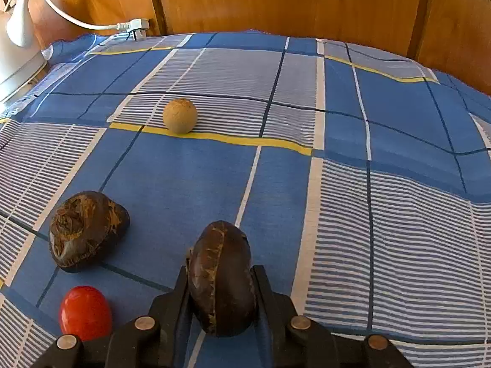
The dark brown wrinkled fruit at (222, 248): how wide? Tell me briefly.
Answer:
The dark brown wrinkled fruit at (222, 248): about 2.4cm.
The tan round fruit at (179, 115): how wide? Tell me briefly.
Answer:
The tan round fruit at (179, 115): about 2.6cm.
I'm wondering how far the red tomato at (85, 311) is from the blue checked cloth at (396, 205). Tell me briefly.
Answer:
The distance is about 17.8cm.
how far apart the tan round fruit at (179, 115) and the dark brown wrinkled fruit at (222, 248)
Tell me briefly.
Answer:
Looks like 11.4cm.
Which one is more in the foreground, the red tomato or the tan round fruit at (179, 115)? Tell me briefly.
Answer:
The red tomato.
Compute the depth of the blue checked cloth in camera coordinates. Tell me briefly.
Answer:
About 13.4cm from the camera.
